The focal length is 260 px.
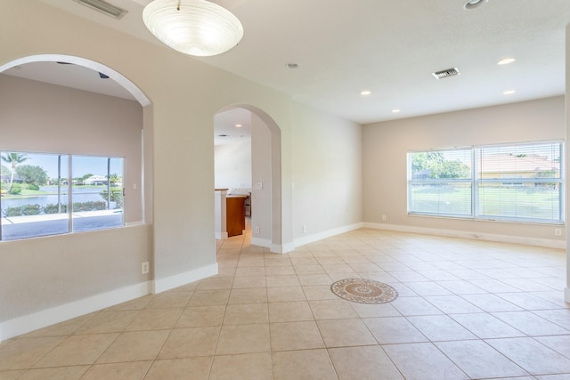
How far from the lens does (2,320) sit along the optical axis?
2.09m

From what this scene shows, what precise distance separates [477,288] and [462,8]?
118 inches

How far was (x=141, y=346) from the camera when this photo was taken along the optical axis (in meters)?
2.02

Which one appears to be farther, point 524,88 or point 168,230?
point 524,88

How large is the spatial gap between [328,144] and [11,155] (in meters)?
5.87

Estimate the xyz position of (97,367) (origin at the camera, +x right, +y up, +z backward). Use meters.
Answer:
(-1.30, -1.23, -1.78)

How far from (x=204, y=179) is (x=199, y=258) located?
41.5 inches

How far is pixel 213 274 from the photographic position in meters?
3.56

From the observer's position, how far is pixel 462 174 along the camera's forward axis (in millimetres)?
5945

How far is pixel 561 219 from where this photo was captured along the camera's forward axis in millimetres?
4910

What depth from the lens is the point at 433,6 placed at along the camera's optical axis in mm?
2295

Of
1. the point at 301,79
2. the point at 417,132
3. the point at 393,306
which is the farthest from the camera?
the point at 417,132

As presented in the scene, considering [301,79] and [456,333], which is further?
[301,79]

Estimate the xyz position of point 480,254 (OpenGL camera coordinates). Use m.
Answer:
(3.43, -1.13, -4.51)

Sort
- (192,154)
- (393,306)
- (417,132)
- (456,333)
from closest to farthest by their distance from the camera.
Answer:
1. (456,333)
2. (393,306)
3. (192,154)
4. (417,132)

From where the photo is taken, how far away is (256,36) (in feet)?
9.08

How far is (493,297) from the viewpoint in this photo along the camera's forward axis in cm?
281

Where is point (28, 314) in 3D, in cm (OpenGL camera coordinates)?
(-221, -108, -222)

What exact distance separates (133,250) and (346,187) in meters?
5.03

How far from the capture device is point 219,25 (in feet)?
5.11

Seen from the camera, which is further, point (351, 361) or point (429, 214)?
point (429, 214)

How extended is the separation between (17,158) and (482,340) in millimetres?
6838

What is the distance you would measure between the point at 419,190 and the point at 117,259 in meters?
6.45
